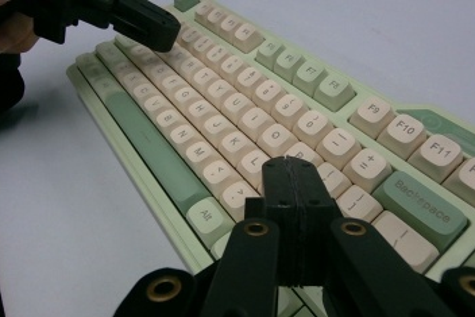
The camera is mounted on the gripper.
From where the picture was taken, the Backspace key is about 126 millimetres away.
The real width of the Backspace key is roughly 18 millimetres.
